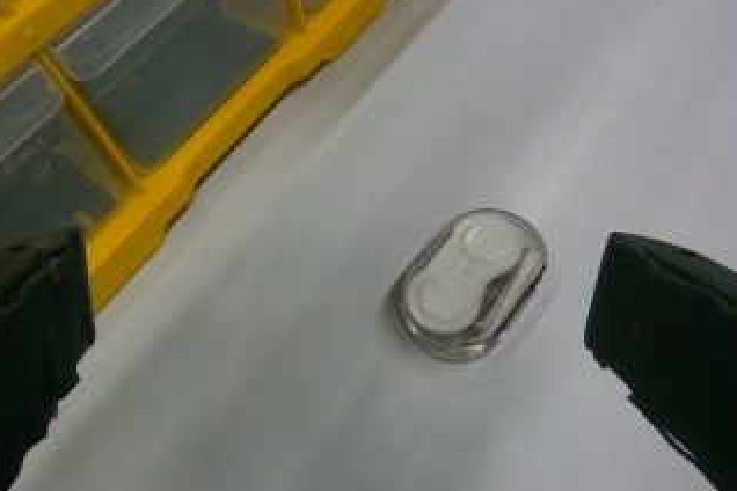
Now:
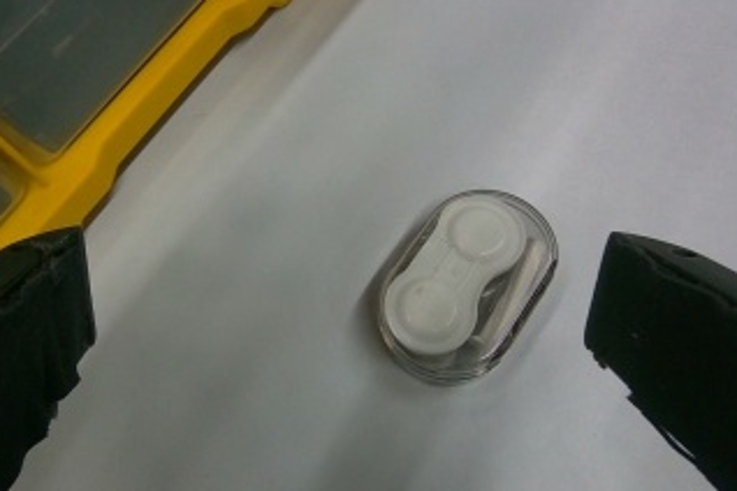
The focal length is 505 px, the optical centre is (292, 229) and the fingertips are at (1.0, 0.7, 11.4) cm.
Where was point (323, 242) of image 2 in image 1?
[359, 246]
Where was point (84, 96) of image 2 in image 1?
[176, 125]
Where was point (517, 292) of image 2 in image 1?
[513, 290]
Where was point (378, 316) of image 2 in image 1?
[402, 303]
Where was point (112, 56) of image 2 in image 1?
[198, 96]
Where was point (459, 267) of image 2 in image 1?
[467, 268]
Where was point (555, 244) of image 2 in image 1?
[545, 253]
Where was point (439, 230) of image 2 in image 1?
[452, 238]
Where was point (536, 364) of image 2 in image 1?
[530, 348]
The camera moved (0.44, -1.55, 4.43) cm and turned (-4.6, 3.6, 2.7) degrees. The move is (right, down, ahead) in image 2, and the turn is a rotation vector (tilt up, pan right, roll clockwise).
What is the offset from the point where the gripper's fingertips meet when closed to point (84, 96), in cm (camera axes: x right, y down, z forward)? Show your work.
In image 1: (176, 125)
Lens distortion: small
With the camera's turn undone = (176, 125) rotated by (4.6, -3.6, -2.7) degrees = (133, 86)
Shift in x = 133 - 84 = 49 px
Pixels from centre = 133 - 292 = -159 px
Depth = (focal length × move right - pixels from centre × move ahead) / shift = (505 × 0.44 - (-159) × 4.43) / 49 = (222.2 - (-704.37)) / 49 = 926.57 / 49 = 18.9 cm
Right of the camera = (x - centre x) × depth / focal length = (84 - 292) × 18.9 / 505 = -7.8 cm
Down from the camera = (y - centre y) × depth / focal length = (96 - 229) × 18.9 / 505 = -5.0 cm
From the fingertips = (right, down, depth) - fingertips = (-7.8, -5.0, 18.9) - (1.0, 0.7, 11.4) = (-8.8, -5.7, 7.5) cm
Between the fingers? no
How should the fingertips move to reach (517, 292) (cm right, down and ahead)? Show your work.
In image 1: (513, 290)
Lens distortion: small
With the camera's turn undone = (513, 290) rotated by (4.6, -3.6, -2.7) degrees = (477, 239)
Shift in y = 239 - 292 = -53 px
Pixels from centre = 239 - 229 = 10 px
Depth = (focal length × move down - pixels from centre × move ahead) / shift = (505 × (-1.55) - 10 × 4.43) / (-53) = (-782.75 - 44.3) / (-53) = -827.05 / (-53) = 15.6 cm
Right of the camera = (x - centre x) × depth / focal length = (517 - 292) × 15.6 / 505 = 7.0 cm
Down from the camera = (y - centre y) × depth / focal length = (292 - 229) × 15.6 / 505 = 1.9 cm
From the fingertips = (right, down, depth) - fingertips = (7.0, 1.9, 15.6) - (1.0, 0.7, 11.4) = (6.0, 1.2, 4.2) cm
Between the fingers? no
